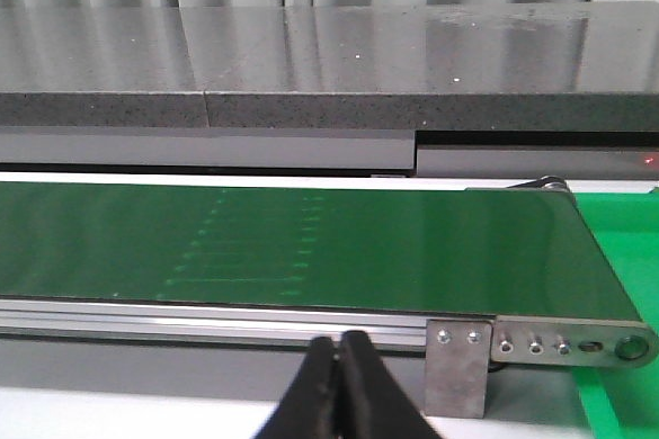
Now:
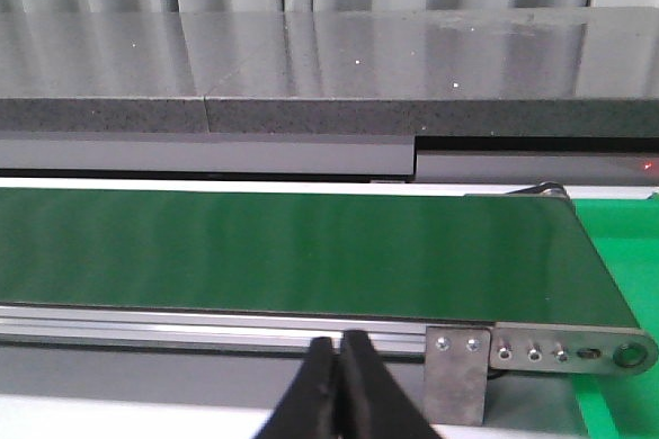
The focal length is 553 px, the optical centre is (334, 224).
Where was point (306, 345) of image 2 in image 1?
[307, 341]
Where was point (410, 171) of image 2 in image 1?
[411, 166]
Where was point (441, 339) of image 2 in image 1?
[442, 332]
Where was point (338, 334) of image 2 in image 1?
[339, 332]
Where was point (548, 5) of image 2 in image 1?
[548, 0]
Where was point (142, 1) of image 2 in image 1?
out of view
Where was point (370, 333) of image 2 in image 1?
[371, 328]
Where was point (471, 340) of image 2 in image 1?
[472, 333]
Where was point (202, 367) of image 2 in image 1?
[202, 361]
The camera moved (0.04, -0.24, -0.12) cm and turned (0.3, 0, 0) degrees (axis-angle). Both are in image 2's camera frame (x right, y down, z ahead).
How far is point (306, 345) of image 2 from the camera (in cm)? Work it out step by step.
Match in image 1: (307, 341)
Lens distortion: small
Corrected for the turn = (307, 341) rotated by (-0.3, 0, 0) degrees = (307, 344)
Disparity in x = 307 − 306 = 1 px, too small to triangulate
Estimated depth ≈ 30.7 cm
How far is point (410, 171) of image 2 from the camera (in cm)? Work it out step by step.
Match in image 1: (411, 166)
Lens distortion: small
Corrected for the turn = (411, 166) rotated by (-0.3, 0, 0) degrees = (411, 169)
Disparity in y = 169 − 171 = -2 px, too small to triangulate
Estimated depth ≈ 61.5 cm
